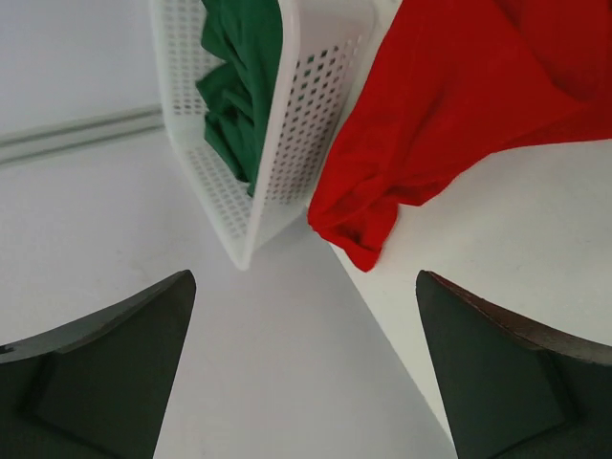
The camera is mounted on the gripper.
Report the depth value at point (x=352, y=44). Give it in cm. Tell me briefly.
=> Around 28.0 centimetres.
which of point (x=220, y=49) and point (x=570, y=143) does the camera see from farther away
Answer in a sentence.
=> Point (x=220, y=49) is more distant.
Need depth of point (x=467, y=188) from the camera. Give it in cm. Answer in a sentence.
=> It's about 27.7 centimetres away.
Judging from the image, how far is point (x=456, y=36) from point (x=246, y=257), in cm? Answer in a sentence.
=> The distance is about 30.4 centimetres.
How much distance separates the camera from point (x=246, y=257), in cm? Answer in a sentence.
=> I'd estimate 42.9 centimetres.
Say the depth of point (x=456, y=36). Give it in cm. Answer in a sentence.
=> Point (x=456, y=36) sits about 20.1 centimetres away.
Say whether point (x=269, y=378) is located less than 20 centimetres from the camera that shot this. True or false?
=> false
